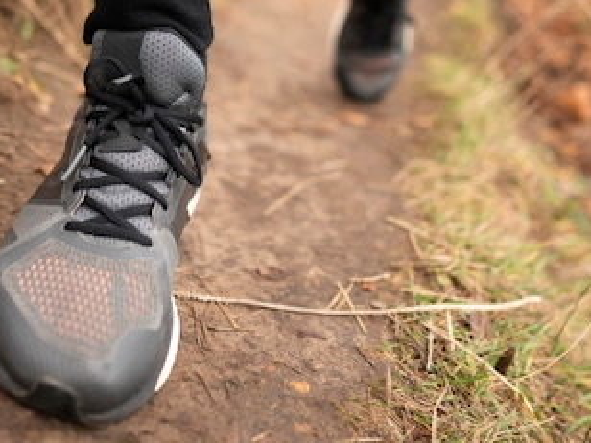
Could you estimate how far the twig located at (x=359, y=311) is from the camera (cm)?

78.4 cm

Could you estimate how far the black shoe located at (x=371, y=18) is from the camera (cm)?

119.0 cm

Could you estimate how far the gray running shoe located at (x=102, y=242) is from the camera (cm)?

66.8 cm

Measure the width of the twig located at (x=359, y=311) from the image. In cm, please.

0.5 cm

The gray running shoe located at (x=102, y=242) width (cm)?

9.1 cm

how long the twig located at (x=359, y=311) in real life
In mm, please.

236 mm

